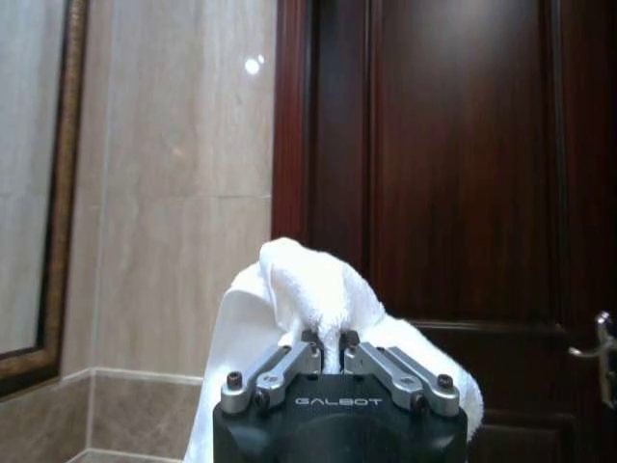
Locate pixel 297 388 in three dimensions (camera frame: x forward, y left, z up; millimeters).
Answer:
(142, 6, -52)

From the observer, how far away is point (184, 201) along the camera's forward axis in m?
0.72

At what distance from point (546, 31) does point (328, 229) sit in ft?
1.98

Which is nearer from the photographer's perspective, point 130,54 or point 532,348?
point 532,348

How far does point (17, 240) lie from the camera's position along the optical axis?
0.60 m

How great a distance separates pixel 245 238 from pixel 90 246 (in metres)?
0.36

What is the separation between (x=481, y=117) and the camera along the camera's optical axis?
72.2cm

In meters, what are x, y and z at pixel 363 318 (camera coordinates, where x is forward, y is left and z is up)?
(0.225, -0.038, -0.045)

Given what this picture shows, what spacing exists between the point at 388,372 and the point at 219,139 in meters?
0.66

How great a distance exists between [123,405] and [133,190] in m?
0.36

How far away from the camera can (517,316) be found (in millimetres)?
680

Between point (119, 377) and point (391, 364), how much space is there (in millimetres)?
733

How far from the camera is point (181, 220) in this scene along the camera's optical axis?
2.339 ft

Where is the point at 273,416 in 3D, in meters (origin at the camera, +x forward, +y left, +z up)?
(0.124, 0.015, -0.054)

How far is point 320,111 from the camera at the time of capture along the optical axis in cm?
75.9

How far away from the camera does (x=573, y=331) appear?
2.147 feet

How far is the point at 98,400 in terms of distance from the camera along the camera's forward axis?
0.68 metres

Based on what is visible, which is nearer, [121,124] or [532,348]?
[532,348]

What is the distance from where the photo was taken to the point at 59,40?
672 mm

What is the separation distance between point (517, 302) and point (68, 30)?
1081 mm
